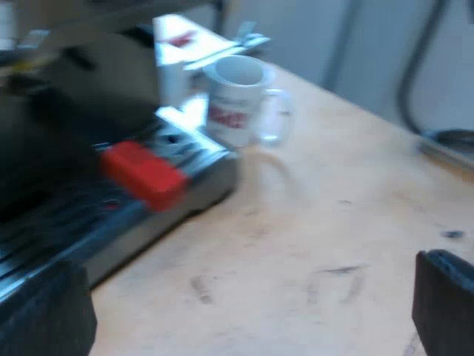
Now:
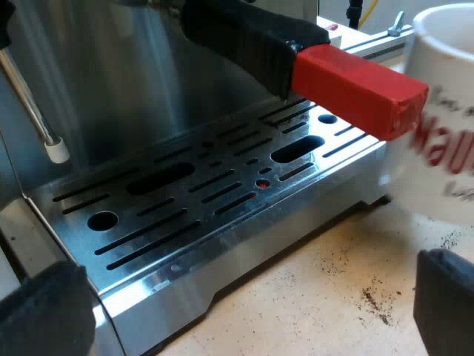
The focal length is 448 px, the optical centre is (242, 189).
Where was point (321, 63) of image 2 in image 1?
[117, 159]
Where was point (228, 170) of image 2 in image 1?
[81, 194]
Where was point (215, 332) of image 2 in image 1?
hidden
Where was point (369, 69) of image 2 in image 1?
[148, 163]
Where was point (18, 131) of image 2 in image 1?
out of view
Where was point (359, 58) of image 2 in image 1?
[144, 153]
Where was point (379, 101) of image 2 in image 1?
[150, 189]
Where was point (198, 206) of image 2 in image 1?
[52, 230]
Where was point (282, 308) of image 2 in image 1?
[127, 302]
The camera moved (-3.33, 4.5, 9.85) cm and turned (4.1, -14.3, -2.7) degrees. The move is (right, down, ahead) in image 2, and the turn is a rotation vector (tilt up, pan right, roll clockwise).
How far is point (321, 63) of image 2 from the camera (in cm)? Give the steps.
Match in image 1: (117, 159)
Lens distortion: small
Corrected for the turn = (117, 159) rotated by (-4.1, 14.3, 2.7) degrees = (233, 189)
Shift in y = 189 - 63 = 126 px
Pixels from centre = 189 - 189 = 0 px
Depth = (focal length · move down - pixels from centre · move ahead) / shift = (448 · 4.5 - 0 · 9.85) / 126 = (2016 - 0) / 126 = 2016 / 126 = 16.0 cm
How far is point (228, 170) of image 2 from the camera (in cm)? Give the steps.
Match in image 1: (81, 194)
Lens distortion: small
Corrected for the turn = (81, 194) rotated by (-4.1, 14.3, 2.7) degrees = (198, 220)
Shift in y = 220 - 170 = 50 px
Pixels from centre = 220 - 189 = 31 px
Depth = (focal length · move down - pixels from centre · move ahead) / shift = (448 · 4.5 - 31 · 9.85) / 50 = (2016 - 305.35) / 50 = 1710.65 / 50 = 34.2 cm
